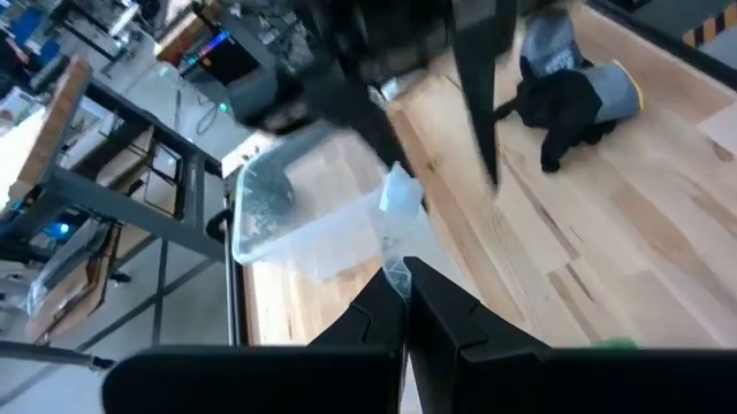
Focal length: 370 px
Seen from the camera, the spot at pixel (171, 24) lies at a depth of 1925 mm.
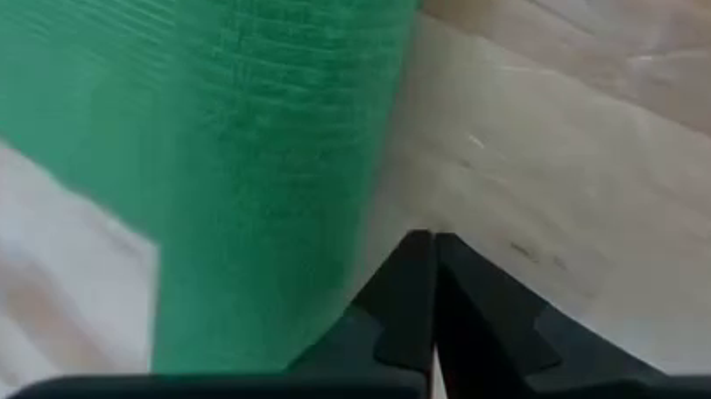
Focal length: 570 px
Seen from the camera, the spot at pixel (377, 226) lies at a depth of 120 mm.
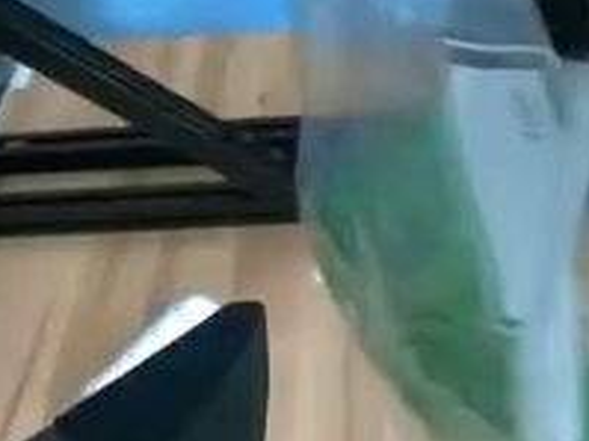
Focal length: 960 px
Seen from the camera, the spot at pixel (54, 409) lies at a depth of 507 mm.
